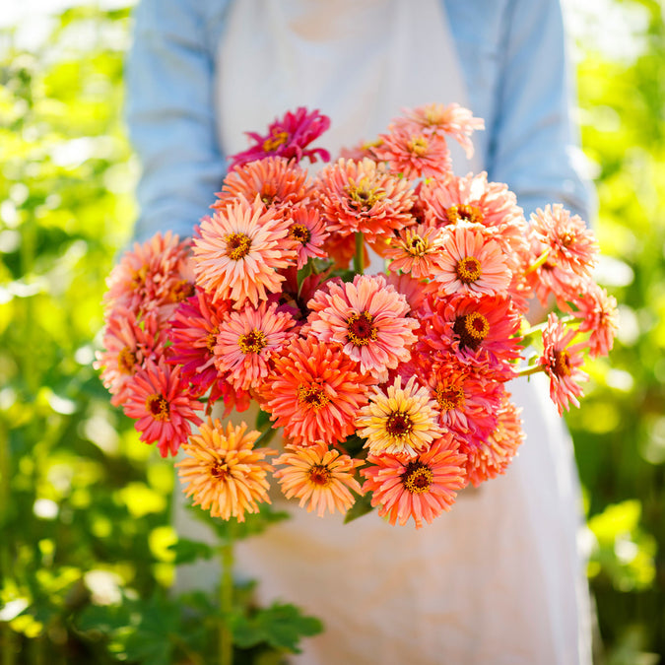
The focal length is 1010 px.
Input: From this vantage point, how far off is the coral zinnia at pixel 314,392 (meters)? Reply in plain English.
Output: Along the camera's viewing axis, the coral zinnia at pixel 314,392 is 0.723 m out.
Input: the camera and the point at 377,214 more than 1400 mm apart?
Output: no
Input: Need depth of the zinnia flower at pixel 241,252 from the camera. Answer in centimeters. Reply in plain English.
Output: Along the camera's viewing axis, the zinnia flower at pixel 241,252 is 75.1 cm out.
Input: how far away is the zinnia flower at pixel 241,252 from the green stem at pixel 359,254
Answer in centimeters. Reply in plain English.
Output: In the real scene, the green stem at pixel 359,254 and the zinnia flower at pixel 241,252 are separated by 11.4 cm, point to point.
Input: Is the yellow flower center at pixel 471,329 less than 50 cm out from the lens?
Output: no
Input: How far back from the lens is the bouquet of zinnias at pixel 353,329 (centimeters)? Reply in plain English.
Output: The camera is separated from the bouquet of zinnias at pixel 353,329 by 73.1 cm.
